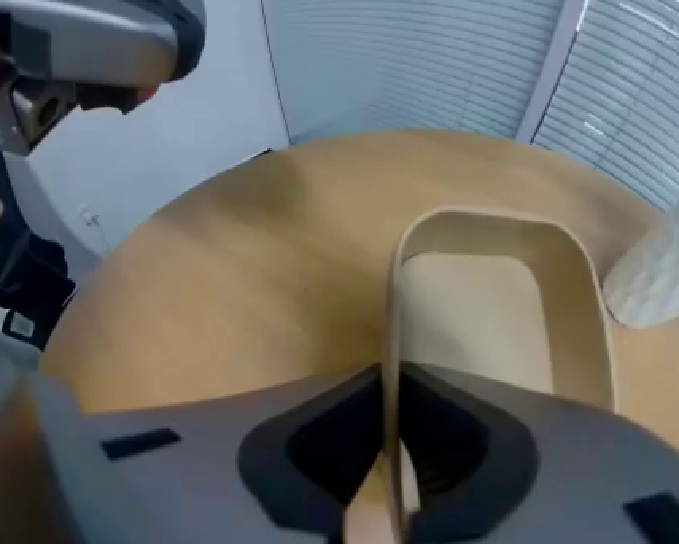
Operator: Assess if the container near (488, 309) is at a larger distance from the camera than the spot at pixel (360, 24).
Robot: no
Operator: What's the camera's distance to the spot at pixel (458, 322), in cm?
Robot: ~12.6 cm
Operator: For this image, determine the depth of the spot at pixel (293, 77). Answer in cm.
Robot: ~81.7 cm
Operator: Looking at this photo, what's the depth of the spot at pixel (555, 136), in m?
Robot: ~0.317 m
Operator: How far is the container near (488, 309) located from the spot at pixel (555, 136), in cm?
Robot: ~49.4 cm
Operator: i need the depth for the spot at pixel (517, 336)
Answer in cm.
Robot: ~11.8 cm
